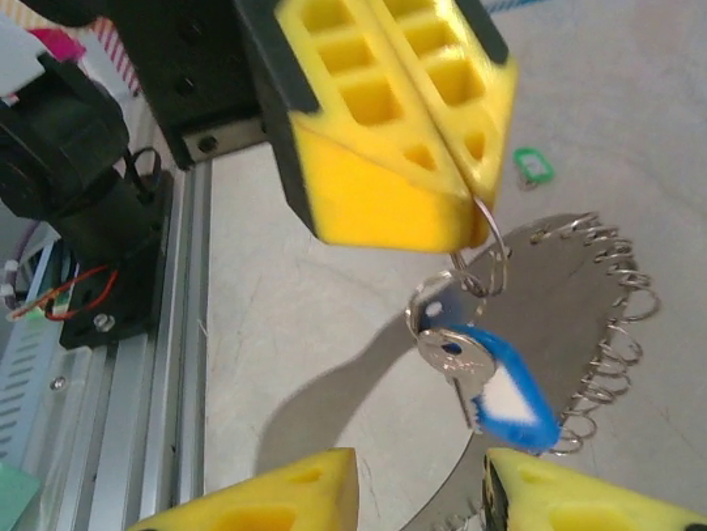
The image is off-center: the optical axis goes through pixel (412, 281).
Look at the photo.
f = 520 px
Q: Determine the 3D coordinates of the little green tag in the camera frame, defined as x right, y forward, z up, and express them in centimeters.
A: (10.1, 41.8, 9.1)
